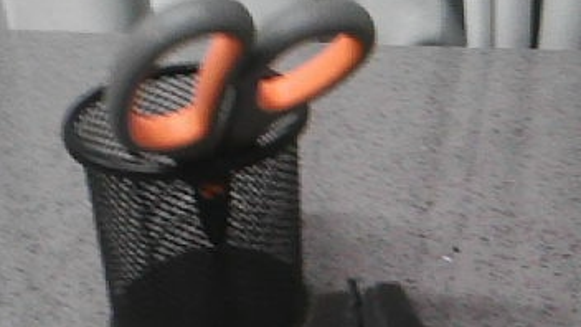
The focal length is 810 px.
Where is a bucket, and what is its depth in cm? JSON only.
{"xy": [195, 232], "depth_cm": 27.7}
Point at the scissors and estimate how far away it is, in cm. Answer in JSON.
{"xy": [233, 75], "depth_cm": 22.8}
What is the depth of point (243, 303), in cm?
29.9
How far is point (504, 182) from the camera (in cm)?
43.2
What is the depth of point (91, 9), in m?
0.65
